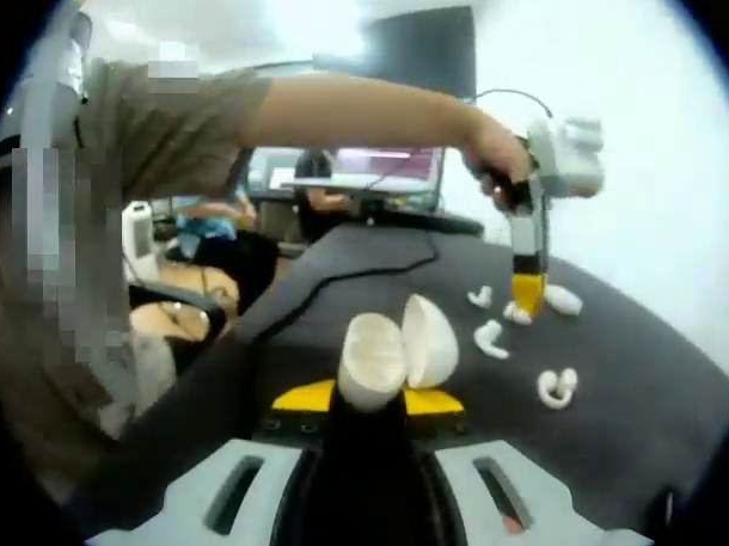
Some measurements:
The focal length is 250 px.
Prompt: I'd like the distance from the camera to the open white charging case at (398, 349). Use centimetres. Return JSON.
Response: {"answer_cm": 10.9}

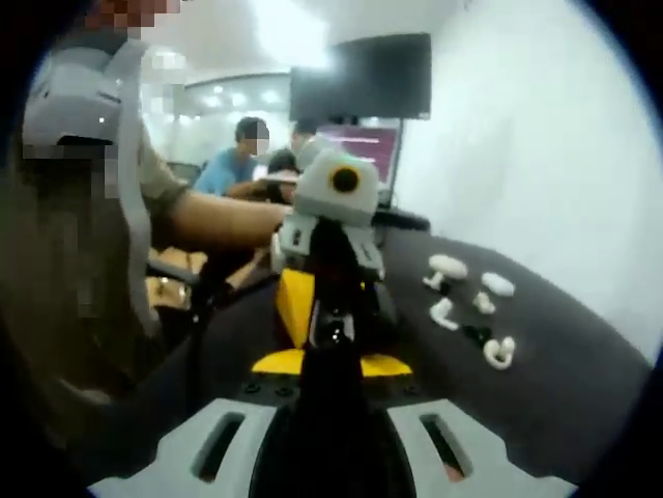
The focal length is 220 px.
Prompt: I'd like the distance from the camera to the yellow marking at (296, 301). Use centimetres. Return JSON.
Response: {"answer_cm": 12.2}

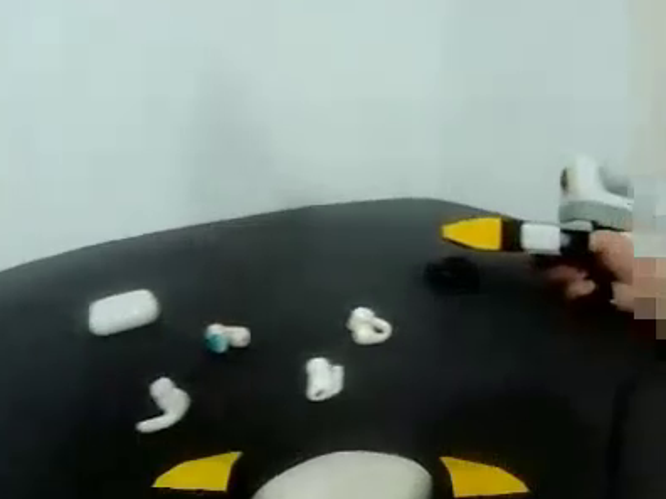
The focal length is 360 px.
Prompt: I'd like the distance from the camera to the teal-tipped earphone at (226, 336). Use centimetres. Return JSON.
Response: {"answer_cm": 21.6}

